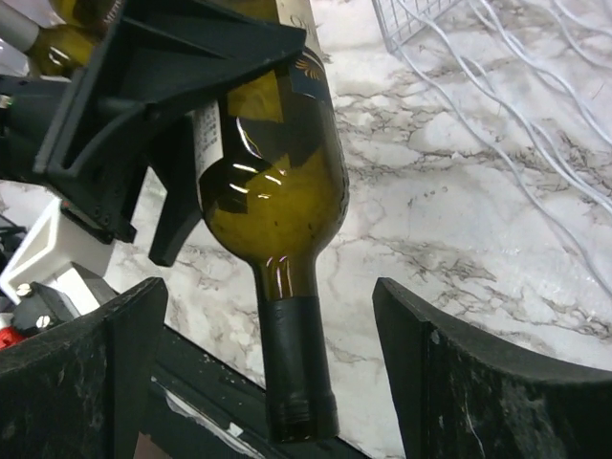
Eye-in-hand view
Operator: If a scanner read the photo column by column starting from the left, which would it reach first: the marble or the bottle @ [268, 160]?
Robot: The bottle.
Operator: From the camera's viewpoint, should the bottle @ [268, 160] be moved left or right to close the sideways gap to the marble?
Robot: Right.
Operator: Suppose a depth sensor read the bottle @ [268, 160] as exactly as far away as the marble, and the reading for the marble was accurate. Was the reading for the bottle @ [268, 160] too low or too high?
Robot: Too high.
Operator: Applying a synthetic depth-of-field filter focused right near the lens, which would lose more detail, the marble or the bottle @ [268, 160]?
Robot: The marble.
